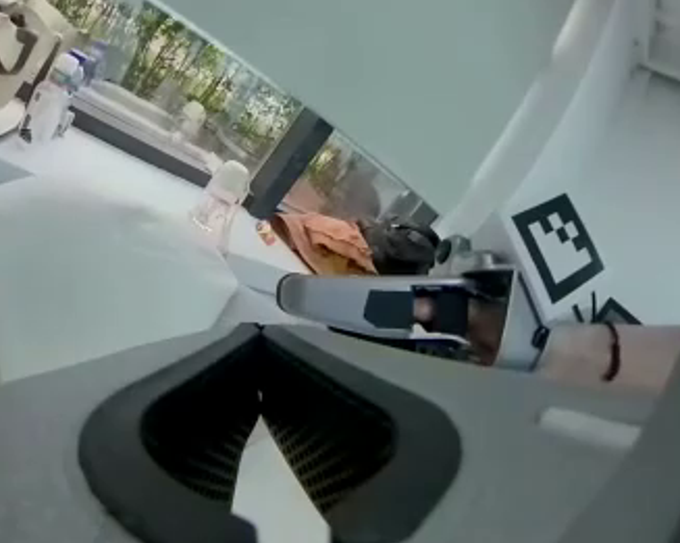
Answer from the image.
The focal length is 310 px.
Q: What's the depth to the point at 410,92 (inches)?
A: It's roughly 38.5 inches from the lens.
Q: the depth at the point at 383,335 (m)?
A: Roughly 0.180 metres from the viewpoint.
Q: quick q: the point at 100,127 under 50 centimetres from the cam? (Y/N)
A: N
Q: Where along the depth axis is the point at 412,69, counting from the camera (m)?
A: Its depth is about 0.917 metres.
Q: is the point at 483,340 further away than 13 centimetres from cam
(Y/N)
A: Y
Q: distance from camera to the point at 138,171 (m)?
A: The camera is 0.680 metres from the point at 138,171.
